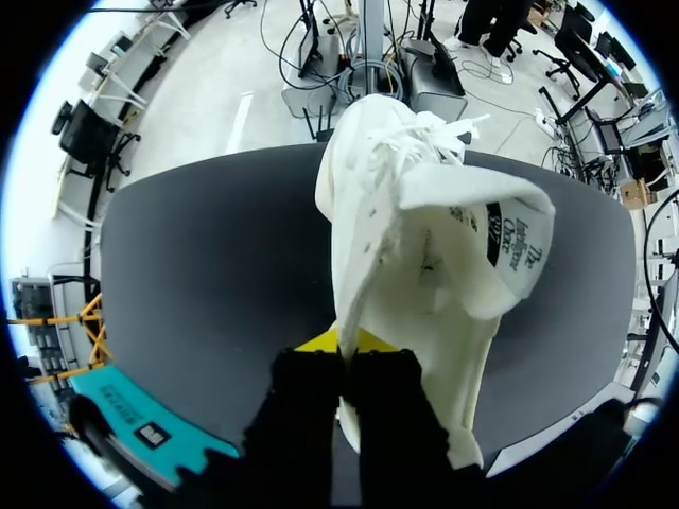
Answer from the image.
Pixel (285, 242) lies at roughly 217 millimeters from the camera.
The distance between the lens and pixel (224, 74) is 1180 millimeters.
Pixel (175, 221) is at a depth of 237 millimeters.
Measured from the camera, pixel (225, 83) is 1164 millimeters away.
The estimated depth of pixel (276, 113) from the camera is 1075 millimeters.
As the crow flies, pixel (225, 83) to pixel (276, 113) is 714 millimeters.
